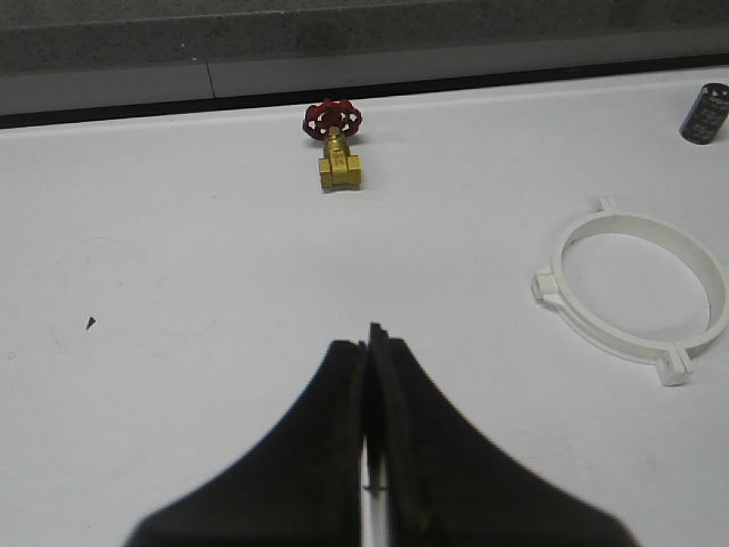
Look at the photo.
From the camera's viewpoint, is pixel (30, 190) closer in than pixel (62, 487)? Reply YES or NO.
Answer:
NO
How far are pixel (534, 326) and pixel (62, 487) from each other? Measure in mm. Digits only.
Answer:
309
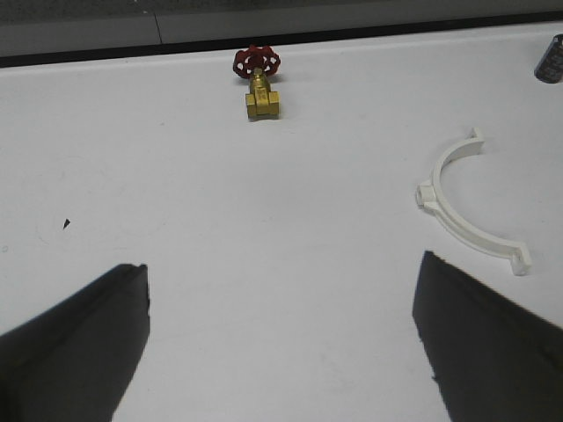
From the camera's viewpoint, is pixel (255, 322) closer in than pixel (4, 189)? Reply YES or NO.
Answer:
YES
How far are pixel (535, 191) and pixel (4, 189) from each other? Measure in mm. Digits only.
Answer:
493
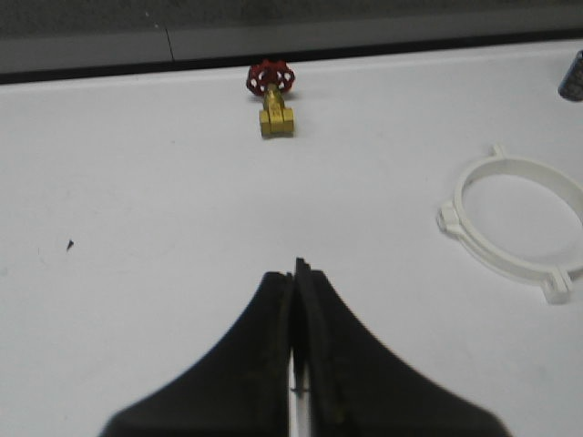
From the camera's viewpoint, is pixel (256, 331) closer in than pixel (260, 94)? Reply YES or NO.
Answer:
YES
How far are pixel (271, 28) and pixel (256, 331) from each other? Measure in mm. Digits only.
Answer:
468
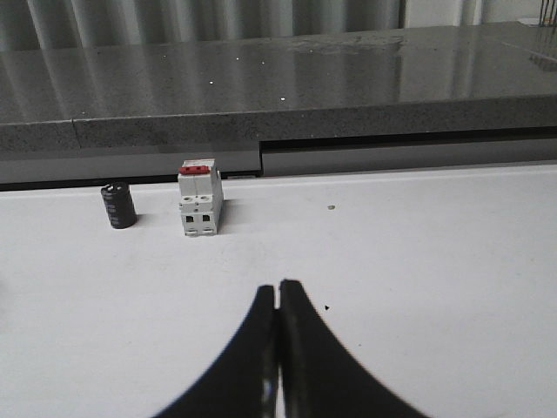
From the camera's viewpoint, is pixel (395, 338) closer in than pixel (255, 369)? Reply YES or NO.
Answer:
NO
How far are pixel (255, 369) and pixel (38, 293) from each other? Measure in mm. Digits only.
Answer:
397
